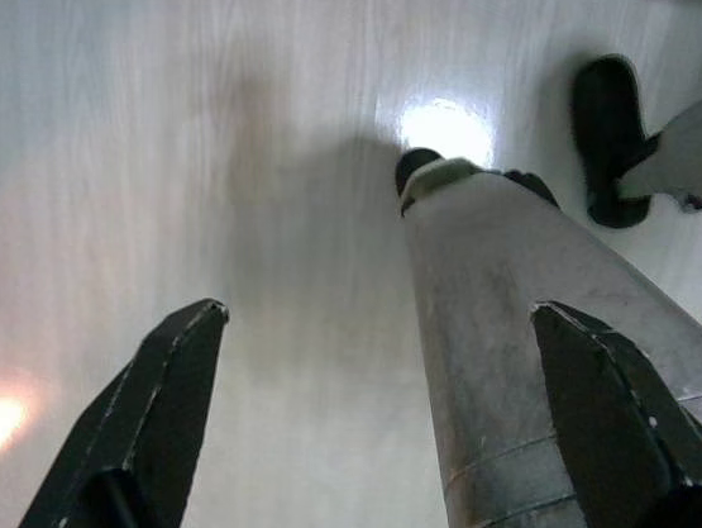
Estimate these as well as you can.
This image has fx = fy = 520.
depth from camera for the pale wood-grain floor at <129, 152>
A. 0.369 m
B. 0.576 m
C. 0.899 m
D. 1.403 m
B
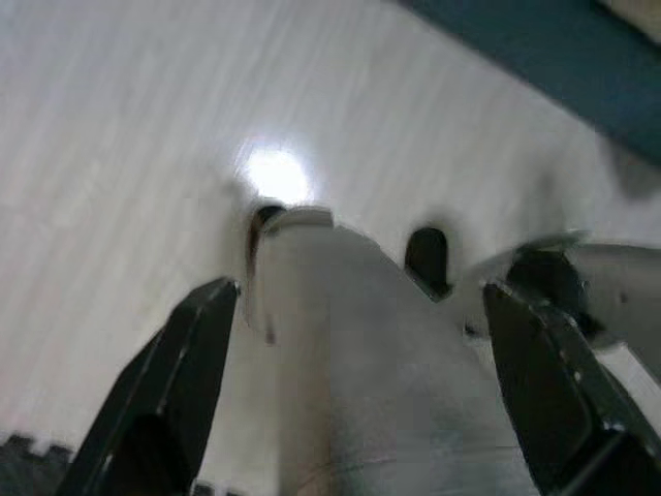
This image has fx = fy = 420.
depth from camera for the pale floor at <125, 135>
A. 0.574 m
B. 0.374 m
A
